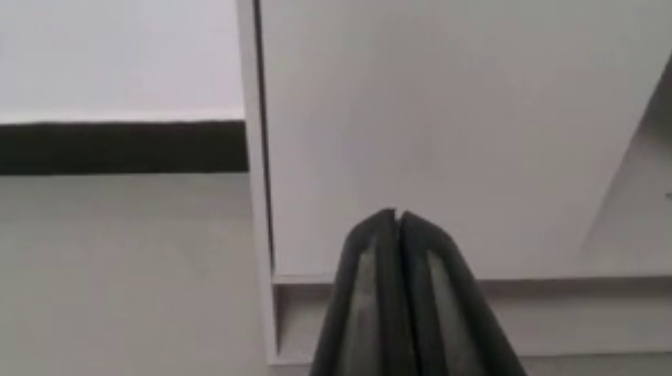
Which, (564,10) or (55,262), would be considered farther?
(55,262)

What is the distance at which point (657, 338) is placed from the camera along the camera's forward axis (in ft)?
2.56

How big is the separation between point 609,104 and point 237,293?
0.44 metres

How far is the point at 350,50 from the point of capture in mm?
472

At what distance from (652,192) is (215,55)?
472 millimetres

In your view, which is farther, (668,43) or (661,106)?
(661,106)

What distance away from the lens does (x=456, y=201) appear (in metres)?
0.58

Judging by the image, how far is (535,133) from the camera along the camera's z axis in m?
0.54

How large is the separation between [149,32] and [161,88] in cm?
7.0

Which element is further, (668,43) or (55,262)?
(55,262)

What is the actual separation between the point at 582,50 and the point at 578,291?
38.5cm

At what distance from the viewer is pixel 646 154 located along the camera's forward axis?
75.9cm

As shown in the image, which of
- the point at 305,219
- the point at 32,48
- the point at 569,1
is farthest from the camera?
the point at 32,48

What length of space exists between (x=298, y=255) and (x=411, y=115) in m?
0.16

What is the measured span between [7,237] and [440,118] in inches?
21.78

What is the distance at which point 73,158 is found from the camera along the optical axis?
2.854 ft

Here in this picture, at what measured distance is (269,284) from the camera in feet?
2.06

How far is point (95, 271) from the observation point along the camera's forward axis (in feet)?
2.64

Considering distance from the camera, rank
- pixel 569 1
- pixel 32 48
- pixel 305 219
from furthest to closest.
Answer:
pixel 32 48, pixel 305 219, pixel 569 1

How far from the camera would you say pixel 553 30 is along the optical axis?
18.68 inches

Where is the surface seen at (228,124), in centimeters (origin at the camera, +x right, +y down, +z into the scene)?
(-12.4, -7.0, 84.7)

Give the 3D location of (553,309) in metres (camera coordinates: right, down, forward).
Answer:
(0.233, 0.132, 0.783)

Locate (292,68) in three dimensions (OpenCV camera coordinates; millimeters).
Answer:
(-29, -75, 477)
